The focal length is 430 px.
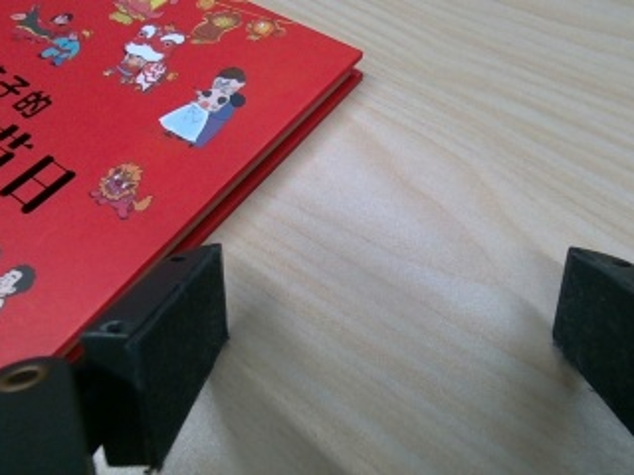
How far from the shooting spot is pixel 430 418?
0.091m

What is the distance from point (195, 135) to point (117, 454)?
0.081m

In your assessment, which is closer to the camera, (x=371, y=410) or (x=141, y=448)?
(x=141, y=448)

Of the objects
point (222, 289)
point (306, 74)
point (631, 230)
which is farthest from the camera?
point (306, 74)

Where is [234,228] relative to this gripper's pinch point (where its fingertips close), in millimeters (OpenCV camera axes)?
(-39, -9, 6)

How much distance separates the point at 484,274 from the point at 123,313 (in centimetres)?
8.2

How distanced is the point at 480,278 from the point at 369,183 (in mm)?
40

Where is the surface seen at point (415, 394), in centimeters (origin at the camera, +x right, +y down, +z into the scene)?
(2.2, 3.5, 9.3)

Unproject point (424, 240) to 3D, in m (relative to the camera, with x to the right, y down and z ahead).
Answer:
(0.029, 0.001, 0.112)

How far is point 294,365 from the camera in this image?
0.322 feet

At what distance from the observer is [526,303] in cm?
10.2

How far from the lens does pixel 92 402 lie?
0.200 ft

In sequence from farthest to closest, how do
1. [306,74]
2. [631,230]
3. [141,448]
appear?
[306,74] > [631,230] > [141,448]

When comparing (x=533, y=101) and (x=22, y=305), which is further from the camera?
(x=533, y=101)

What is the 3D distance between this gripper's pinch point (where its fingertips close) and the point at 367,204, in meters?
0.017

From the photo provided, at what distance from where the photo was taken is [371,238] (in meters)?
0.113

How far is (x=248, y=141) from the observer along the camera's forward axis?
11.8 cm

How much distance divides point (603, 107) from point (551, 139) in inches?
0.95

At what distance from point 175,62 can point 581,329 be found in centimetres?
13.1

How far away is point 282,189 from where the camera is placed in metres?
0.123

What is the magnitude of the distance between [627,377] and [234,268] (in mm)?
86

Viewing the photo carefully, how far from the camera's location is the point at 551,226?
0.112 meters

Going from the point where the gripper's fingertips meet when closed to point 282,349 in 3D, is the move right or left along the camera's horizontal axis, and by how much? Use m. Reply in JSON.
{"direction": "left", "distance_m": 0.025}

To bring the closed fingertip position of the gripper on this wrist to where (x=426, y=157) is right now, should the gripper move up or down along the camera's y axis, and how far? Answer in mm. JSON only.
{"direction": "up", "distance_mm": 30}

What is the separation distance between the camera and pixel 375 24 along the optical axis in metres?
0.157

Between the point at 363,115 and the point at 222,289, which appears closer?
the point at 222,289

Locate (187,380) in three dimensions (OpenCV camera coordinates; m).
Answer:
(-0.021, 0.024, 0.073)
